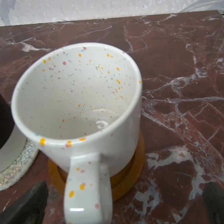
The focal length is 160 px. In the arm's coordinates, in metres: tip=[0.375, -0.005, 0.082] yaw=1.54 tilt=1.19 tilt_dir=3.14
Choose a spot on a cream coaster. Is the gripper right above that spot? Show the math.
Cream coaster: at (2, 180)
Spot straight below the gripper: (126, 210)
Error right in the picture ≈ -0.132 m
Error up in the picture ≈ 0.026 m
Picture right, in the arm's axes = (cos(yaw), sin(yaw)) = (cos(1.54), sin(1.54)) = (0.031, 1.000)
Picture up, in the arm's axes = (-sin(yaw), cos(yaw)) = (-1.000, 0.031)
Move = error right * picture right + error up * picture up = -0.132 * (0.031, 1.000) + 0.026 * (-1.000, 0.031) = (-0.030, -0.131) m
New position = tip + move = (0.375, -0.005) + (-0.030, -0.131) = (0.345, -0.136) m
Length of the move = sqrt((-0.030)^2 + (-0.131)^2) = 0.134 m
Lined up (within 0.02 m)? 0.134 >= 0.02, so no
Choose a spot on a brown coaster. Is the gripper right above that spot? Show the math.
Brown coaster: at (134, 165)
Spot straight below the gripper: (126, 210)
Error right in the picture ≈ 0.010 m
Error up in the picture ≈ 0.034 m
Picture right, in the arm's axes = (cos(yaw), sin(yaw)) = (cos(1.54), sin(1.54)) = (0.031, 1.000)
Picture up, in the arm's axes = (-sin(yaw), cos(yaw)) = (-1.000, 0.031)
Move = error right * picture right + error up * picture up = 0.010 * (0.031, 1.000) + 0.034 * (-1.000, 0.031) = (-0.034, 0.011) m
New position = tip + move = (0.375, -0.005) + (-0.034, 0.011) = (0.341, 0.006) m
Length of the move = sqrt((-0.034)^2 + 0.011^2) = 0.036 m
Lined up (within 0.02 m)? 0.036 >= 0.02, so no
